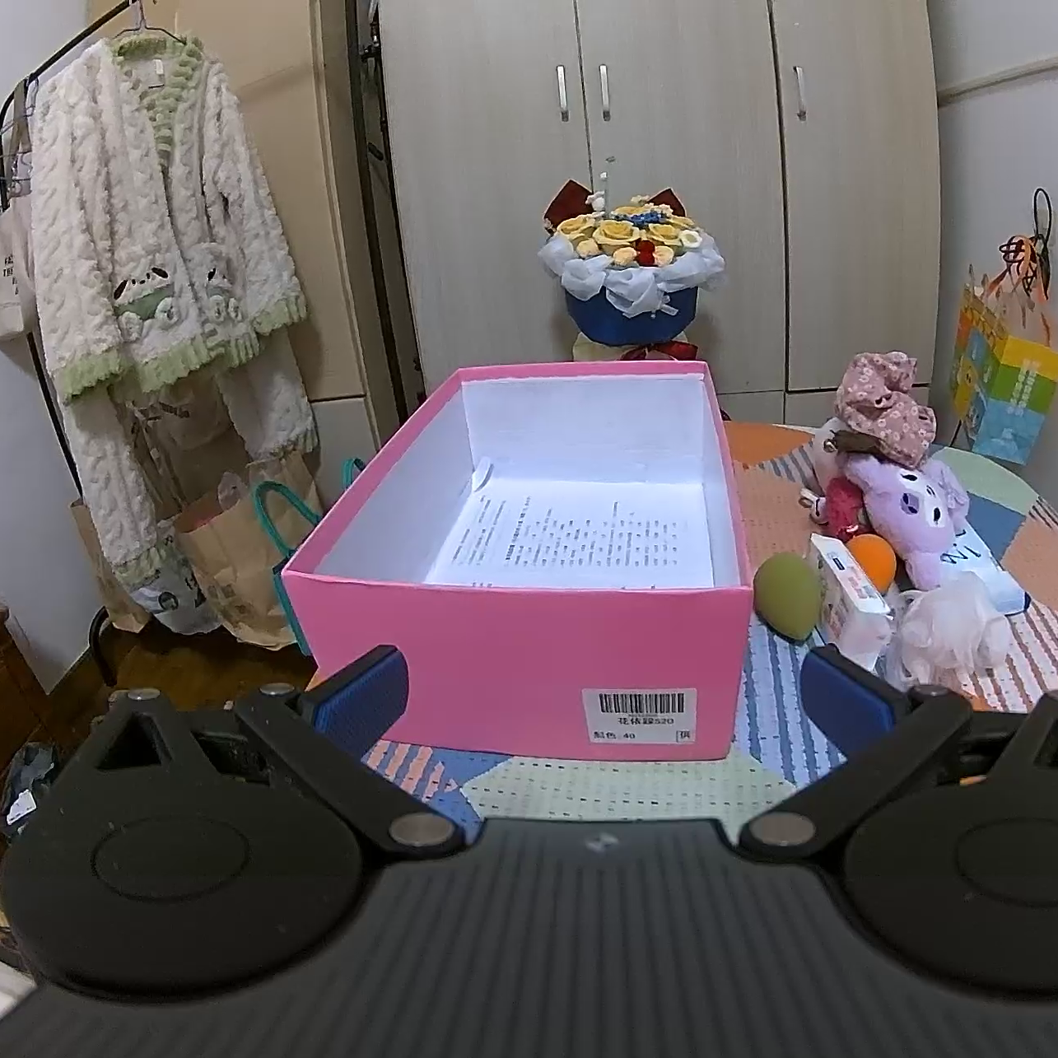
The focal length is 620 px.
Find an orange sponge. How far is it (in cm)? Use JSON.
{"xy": [872, 561], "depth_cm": 36.3}
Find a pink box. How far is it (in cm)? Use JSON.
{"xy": [526, 649], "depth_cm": 24.5}
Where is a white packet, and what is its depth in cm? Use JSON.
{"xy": [850, 601], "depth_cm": 31.8}
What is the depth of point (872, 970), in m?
0.038
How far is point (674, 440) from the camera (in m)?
0.494
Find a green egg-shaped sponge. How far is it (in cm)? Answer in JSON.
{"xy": [788, 594], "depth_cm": 35.0}
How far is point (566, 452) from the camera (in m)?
0.512
